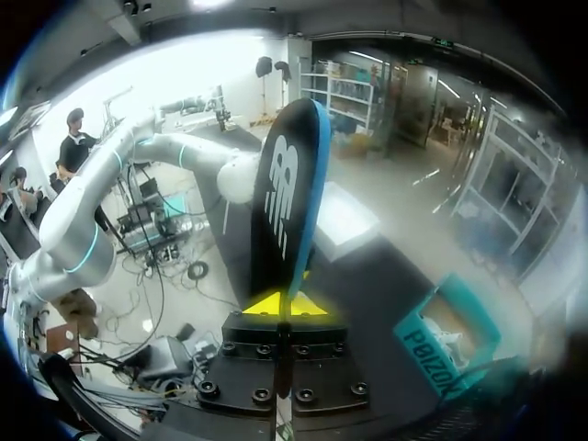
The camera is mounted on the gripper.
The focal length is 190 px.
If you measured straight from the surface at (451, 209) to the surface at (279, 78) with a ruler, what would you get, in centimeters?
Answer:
about 460.3 cm
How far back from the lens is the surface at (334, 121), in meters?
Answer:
about 3.673 m
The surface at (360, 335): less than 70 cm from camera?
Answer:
yes
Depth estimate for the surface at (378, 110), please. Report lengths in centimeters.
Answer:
about 274.1 cm
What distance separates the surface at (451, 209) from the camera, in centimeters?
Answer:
about 224.5 cm
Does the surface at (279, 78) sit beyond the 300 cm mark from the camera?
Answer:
yes
